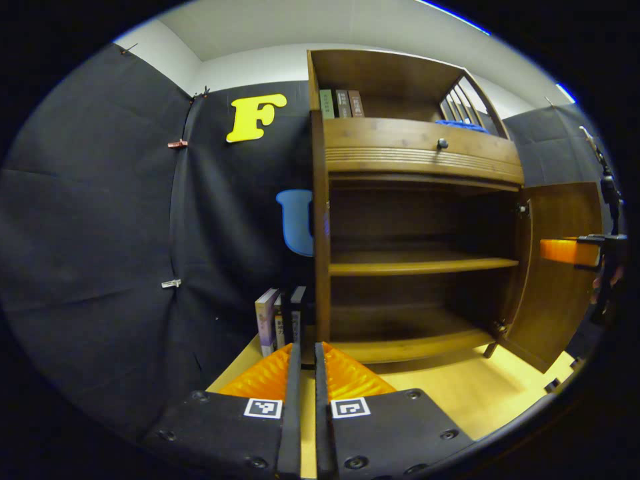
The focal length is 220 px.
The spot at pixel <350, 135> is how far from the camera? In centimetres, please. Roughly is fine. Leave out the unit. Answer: 42
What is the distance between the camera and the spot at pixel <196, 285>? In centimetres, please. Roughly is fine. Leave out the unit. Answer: 87
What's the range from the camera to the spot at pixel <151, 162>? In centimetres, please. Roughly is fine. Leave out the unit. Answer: 64
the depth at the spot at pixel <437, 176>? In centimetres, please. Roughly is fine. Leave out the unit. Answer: 41
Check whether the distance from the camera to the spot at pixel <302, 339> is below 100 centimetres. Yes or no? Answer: Yes.
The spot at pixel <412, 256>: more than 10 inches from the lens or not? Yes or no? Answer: Yes.
